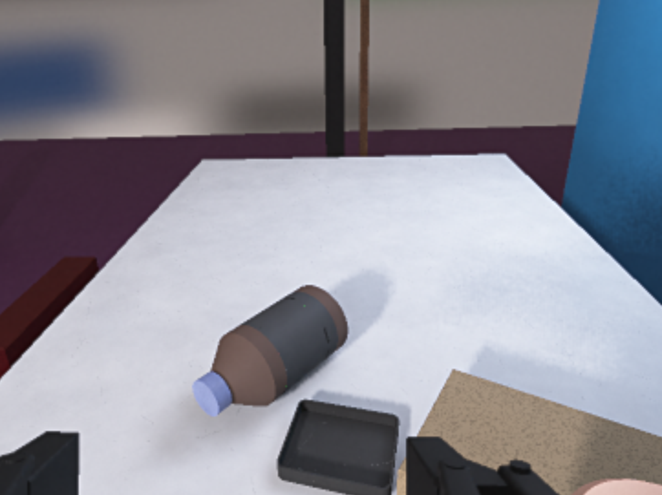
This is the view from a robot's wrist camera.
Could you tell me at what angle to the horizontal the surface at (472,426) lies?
0°

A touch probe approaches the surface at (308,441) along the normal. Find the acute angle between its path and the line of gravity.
0°

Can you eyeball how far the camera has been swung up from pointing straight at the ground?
64°

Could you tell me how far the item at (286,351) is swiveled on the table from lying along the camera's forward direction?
38°

